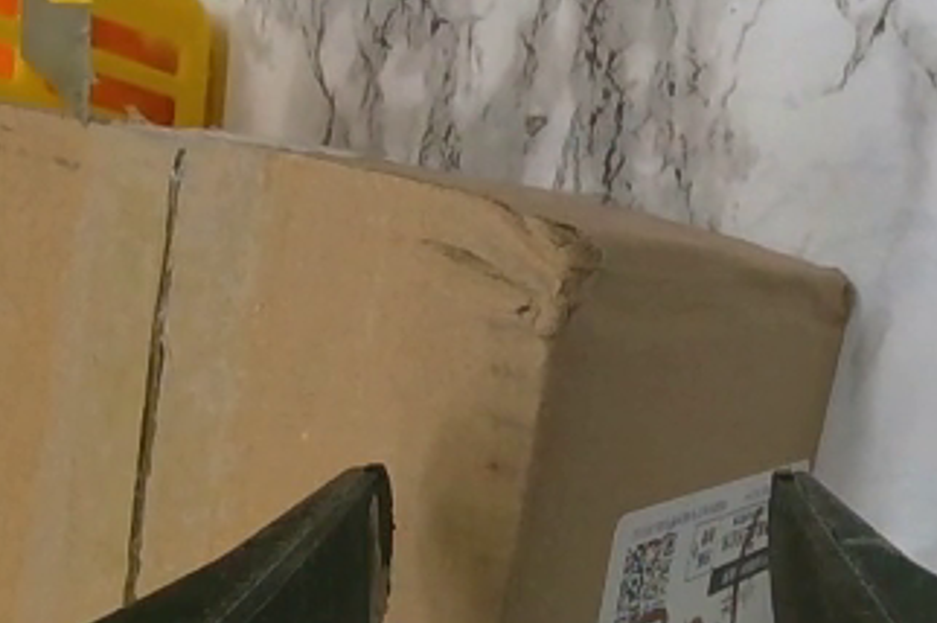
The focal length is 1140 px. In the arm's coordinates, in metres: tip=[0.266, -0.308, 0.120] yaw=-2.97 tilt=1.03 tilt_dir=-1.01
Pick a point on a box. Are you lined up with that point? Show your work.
Box: at (181, 327)
Where the gripper would land if lowered straight down: (863, 463)
Gap right in the image ≈ -0.077 m
Gap up in the image ≈ 0.024 m
Image right, in the arm's axes = (cos(yaw), sin(yaw)) = (cos(-2.97), sin(-2.97)) = (-0.985, -0.171)
Image up, in the arm's axes = (-sin(yaw), cos(yaw)) = (0.171, -0.985)
Move = gap right · image right + gap up · image up = -0.077 · (-0.985, -0.171) + 0.024 · (0.171, -0.985) = (0.080, -0.010) m
New position = tip + move = (0.266, -0.308) + (0.080, -0.010) = (0.346, -0.318) m
Distance to move = √(0.080² + (-0.010)²) = 0.081 m
Lined up (within 0.02 m)? 0.081 ≥ 0.02, so no
